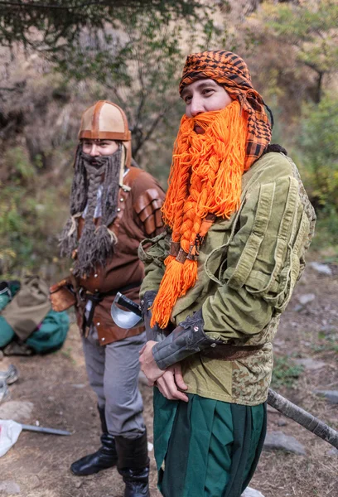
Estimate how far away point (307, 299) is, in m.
5.711
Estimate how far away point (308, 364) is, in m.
4.098
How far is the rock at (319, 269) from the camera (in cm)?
663.3
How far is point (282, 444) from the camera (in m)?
3.076
